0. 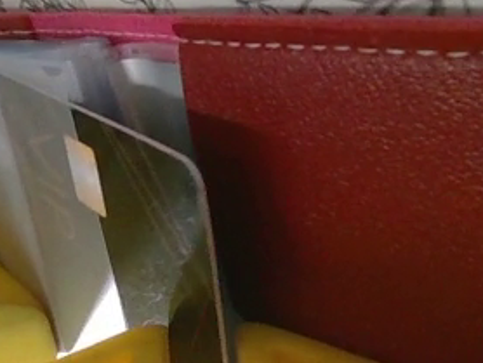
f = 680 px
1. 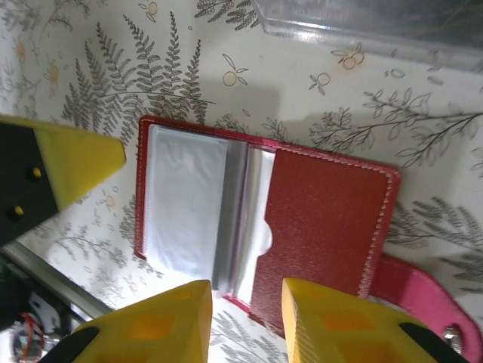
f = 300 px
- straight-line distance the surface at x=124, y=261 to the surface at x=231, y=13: 0.199m
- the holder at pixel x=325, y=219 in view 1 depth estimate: 0.138m
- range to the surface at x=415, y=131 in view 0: 0.066m
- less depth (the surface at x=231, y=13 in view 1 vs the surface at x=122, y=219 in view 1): The surface at x=231, y=13 in view 1
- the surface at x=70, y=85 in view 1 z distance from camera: 0.240m
